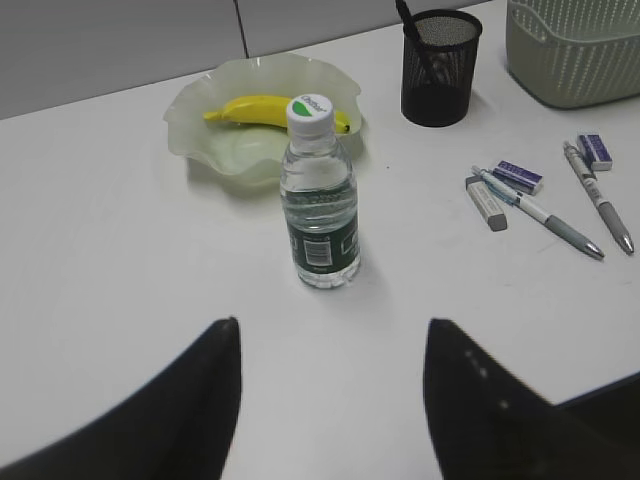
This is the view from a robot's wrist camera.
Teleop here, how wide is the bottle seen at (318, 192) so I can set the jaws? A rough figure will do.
5 centimetres or so.

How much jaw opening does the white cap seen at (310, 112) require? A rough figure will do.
Something like 3 centimetres.

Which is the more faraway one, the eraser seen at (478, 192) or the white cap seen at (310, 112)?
The eraser, by depth.

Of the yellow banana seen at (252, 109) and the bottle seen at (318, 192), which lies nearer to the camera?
That would be the bottle.

